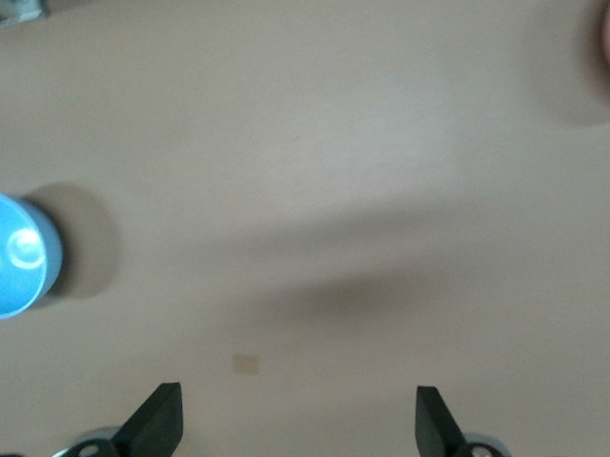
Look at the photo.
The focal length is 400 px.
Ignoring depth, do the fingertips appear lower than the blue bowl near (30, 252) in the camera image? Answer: yes
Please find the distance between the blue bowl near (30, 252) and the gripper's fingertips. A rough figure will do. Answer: 442 mm
